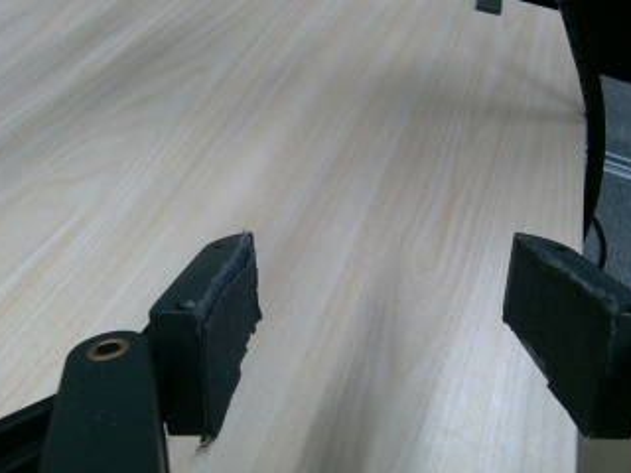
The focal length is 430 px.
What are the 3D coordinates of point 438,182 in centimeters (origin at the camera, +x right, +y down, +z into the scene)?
(6.6, -2.9, 22.3)

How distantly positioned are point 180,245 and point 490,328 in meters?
0.139

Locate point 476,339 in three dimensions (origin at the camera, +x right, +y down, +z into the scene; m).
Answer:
(0.066, 0.043, 0.172)

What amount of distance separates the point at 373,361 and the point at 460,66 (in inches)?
8.68

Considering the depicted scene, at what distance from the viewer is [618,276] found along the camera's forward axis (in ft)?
3.094

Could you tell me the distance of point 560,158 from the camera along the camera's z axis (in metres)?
0.239

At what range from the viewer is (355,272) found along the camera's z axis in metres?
0.188

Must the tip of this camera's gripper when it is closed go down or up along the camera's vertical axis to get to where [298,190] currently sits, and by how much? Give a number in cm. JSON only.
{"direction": "up", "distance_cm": 3.0}

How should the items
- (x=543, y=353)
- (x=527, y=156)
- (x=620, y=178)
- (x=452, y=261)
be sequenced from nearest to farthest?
(x=543, y=353)
(x=452, y=261)
(x=527, y=156)
(x=620, y=178)

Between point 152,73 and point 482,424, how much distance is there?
0.257 metres

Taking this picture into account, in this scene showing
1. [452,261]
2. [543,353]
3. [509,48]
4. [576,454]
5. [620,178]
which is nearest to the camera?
[543,353]

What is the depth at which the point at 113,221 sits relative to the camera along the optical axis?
0.653 ft

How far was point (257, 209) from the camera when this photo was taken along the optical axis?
0.206m

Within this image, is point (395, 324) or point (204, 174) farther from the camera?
point (204, 174)

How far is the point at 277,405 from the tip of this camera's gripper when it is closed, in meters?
0.076

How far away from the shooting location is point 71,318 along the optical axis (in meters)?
0.171

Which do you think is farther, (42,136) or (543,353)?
(42,136)

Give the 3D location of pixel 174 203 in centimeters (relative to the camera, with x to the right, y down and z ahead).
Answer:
(-6.6, -1.5, 20.6)

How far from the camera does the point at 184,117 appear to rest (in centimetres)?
24.2

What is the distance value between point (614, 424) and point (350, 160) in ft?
0.587

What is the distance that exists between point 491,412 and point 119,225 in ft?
0.574

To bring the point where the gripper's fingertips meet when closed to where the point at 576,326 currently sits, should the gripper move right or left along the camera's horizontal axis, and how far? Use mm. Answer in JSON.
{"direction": "right", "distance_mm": 29}

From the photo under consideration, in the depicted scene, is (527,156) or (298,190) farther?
(527,156)

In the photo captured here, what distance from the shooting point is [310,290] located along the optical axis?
7.18 inches

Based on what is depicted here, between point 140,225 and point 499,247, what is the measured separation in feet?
0.550

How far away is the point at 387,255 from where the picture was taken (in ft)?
0.637

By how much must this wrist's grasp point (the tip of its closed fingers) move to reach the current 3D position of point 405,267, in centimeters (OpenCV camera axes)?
(2.3, 0.7, 8.0)
